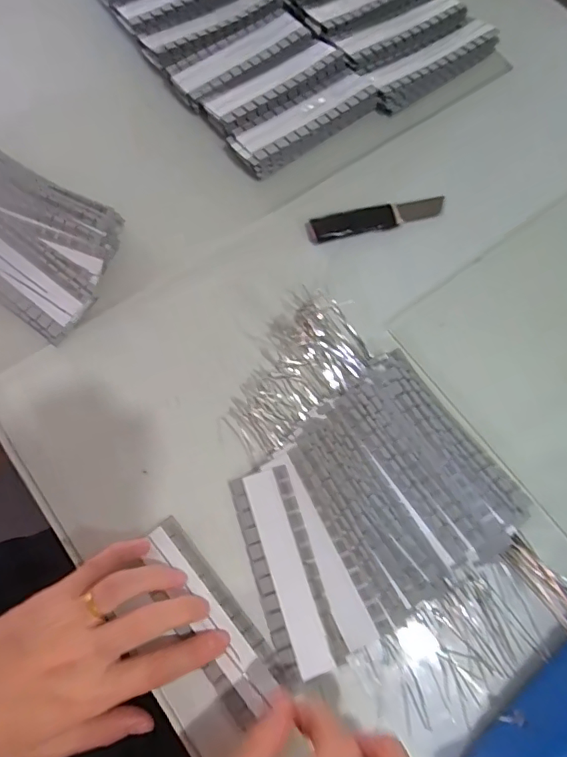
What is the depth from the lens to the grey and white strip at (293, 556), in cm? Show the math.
Opposite edges: (271, 463), (331, 671)
Actual size parallel to the image plane ≈ 13.8 cm
Size in pixels = √((331 - 271)² + (671 - 463)²) = 216 px
Focal length ≈ 510 px
Depth = focal length × actual size / size in pixels = 510 × 13.8 / 216 = 32.6 cm
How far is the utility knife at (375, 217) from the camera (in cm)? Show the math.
Opposite edges: (307, 232), (443, 205)
Actual size parallel to the image plane ≈ 11.1 cm
Size in pixels = √((443 - 307)² + (232 - 205)²) = 139 px
Depth = focal length × actual size / size in pixels = 510 × 11.1 / 139 = 40.7 cm
